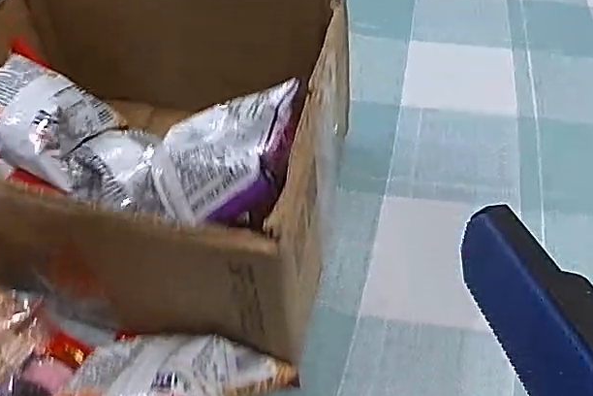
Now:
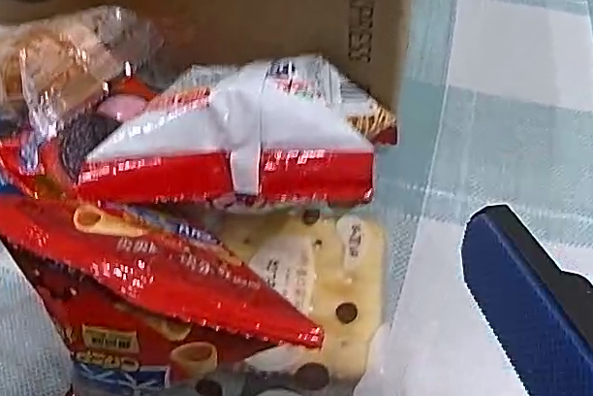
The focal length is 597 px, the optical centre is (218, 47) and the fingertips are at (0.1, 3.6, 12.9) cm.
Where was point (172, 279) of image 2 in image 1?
out of view
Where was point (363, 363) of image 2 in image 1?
out of view
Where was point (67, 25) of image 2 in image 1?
out of view
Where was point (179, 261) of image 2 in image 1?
out of view
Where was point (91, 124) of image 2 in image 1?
[14, 393]
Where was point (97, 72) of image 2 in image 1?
[10, 356]
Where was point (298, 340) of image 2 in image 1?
out of view
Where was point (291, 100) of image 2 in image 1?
out of view
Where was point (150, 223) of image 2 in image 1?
out of view
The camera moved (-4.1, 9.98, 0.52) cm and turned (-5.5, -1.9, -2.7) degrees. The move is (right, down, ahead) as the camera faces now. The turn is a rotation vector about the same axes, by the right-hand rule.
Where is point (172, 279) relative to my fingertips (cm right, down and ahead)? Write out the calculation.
In image 1: out of view, so can't triangulate
Depth ≈ 14.6 cm
Right of the camera ≈ -1.2 cm
Down from the camera ≈ 6.0 cm
Offset = (right, down, depth) - fingertips = (-1.2, 6.0, 14.6) - (0.1, 3.6, 12.9) = (-1.3, 2.4, 1.7) cm
Between the fingers? no
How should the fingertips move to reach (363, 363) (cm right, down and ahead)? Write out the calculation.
In image 1: out of view, so can't triangulate
Depth ≈ 18.1 cm
Right of the camera ≈ 5.0 cm
Down from the camera ≈ 10.9 cm
Offset = (right, down, depth) - fingertips = (5.0, 10.9, 18.1) - (0.1, 3.6, 12.9) = (4.9, 7.3, 5.2) cm
Between the fingers? no
